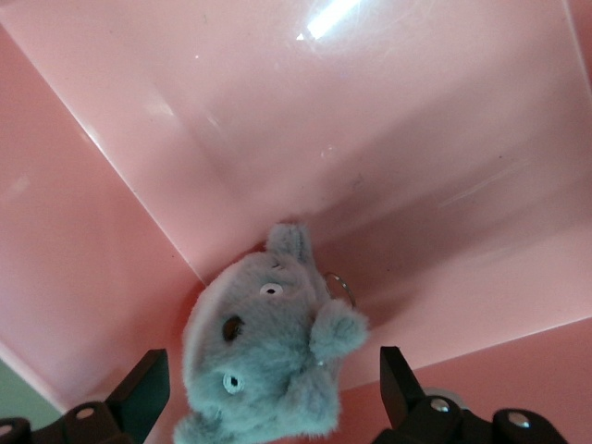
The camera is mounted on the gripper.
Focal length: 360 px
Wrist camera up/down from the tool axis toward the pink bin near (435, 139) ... up
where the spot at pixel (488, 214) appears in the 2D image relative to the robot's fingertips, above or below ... above
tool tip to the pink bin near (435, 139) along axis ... 1.5 centimetres
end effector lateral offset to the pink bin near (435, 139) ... 7.5 centimetres to the right
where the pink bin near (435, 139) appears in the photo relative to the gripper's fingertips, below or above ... above
